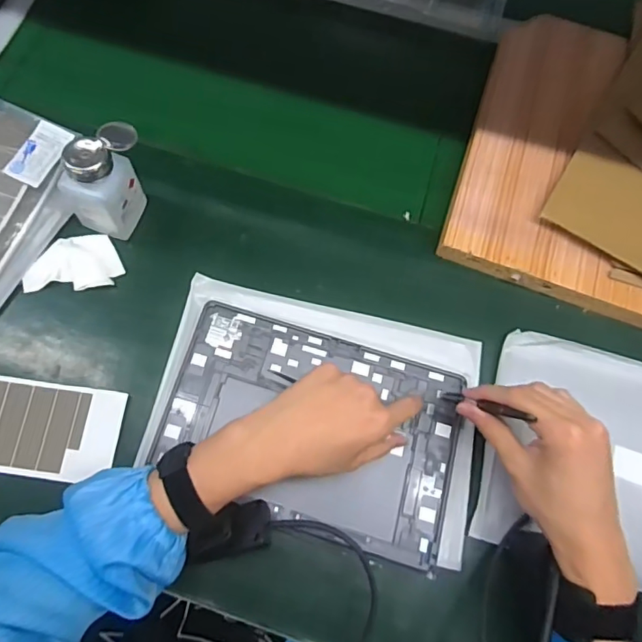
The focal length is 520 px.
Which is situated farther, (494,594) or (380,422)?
(494,594)

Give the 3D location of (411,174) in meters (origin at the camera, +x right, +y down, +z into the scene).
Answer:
(0.099, -0.167, 0.582)

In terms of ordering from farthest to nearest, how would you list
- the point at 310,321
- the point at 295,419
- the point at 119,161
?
the point at 310,321, the point at 119,161, the point at 295,419

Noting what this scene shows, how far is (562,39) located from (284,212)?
420mm

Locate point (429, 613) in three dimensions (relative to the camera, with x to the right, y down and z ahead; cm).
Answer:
(8.6, 23.6, 45.1)

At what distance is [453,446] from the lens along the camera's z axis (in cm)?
48.4

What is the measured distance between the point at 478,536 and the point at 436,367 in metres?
0.144

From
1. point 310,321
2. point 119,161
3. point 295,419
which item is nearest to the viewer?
point 295,419

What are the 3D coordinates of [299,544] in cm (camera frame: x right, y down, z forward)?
(-2.1, 18.7, 45.5)

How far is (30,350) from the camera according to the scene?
46.9 centimetres

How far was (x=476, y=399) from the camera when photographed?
0.431 m

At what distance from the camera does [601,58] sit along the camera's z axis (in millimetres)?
629

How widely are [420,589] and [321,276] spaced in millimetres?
287

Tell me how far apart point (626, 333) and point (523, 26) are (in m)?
0.395

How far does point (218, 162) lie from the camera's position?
554mm

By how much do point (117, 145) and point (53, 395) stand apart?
0.233 metres

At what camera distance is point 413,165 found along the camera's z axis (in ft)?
1.929

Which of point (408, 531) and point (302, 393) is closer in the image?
point (302, 393)

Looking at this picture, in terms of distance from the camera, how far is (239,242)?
0.518 metres

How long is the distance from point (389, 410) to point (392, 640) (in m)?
0.188

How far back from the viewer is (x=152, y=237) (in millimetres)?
510

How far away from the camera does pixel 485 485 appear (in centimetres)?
47.3

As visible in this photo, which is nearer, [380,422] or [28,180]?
[380,422]
